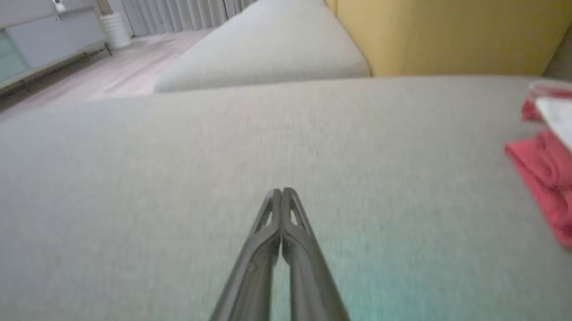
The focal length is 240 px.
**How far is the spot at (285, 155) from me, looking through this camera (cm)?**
~21.0 cm.

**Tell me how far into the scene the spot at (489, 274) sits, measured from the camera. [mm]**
~124 mm.

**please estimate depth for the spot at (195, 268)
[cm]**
~13.9 cm.

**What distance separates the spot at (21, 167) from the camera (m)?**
~0.241 m.

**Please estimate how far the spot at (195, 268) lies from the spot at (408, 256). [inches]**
~5.0 in.

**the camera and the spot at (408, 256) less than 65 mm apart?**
Nope.

